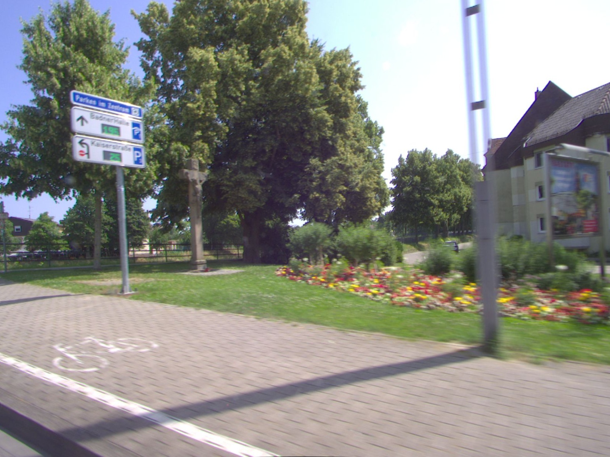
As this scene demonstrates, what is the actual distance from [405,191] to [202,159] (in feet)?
136

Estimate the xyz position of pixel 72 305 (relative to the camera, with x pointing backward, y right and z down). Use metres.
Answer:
(-6.81, -4.27, 1.36)

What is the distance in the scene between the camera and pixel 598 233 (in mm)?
10090

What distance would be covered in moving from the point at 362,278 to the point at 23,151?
12151 millimetres

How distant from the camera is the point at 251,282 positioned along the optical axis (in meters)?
9.75

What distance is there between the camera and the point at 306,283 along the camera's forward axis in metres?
9.38

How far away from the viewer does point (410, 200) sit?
52520 mm

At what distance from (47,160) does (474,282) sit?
1333 cm

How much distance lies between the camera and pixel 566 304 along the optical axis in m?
6.04

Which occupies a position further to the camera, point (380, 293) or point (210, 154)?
point (210, 154)

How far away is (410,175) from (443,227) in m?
24.2

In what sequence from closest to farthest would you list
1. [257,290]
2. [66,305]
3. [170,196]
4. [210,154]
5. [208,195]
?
[66,305] < [257,290] < [210,154] < [170,196] < [208,195]

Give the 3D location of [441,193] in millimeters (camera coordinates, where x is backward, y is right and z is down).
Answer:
(-64115, 23200, -5771)

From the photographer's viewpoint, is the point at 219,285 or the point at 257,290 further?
the point at 219,285

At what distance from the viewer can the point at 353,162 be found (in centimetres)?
1731

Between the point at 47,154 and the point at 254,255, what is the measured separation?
37.2 feet

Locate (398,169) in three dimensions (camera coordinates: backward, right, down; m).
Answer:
(-54.19, 13.40, -8.14)

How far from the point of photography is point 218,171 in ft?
61.9

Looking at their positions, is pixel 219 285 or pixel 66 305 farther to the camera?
pixel 219 285

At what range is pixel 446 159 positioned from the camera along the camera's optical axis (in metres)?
63.8

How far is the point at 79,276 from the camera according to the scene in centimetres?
1088

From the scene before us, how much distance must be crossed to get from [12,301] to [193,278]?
4.11 metres

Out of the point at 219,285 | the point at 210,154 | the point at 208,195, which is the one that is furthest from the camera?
the point at 208,195
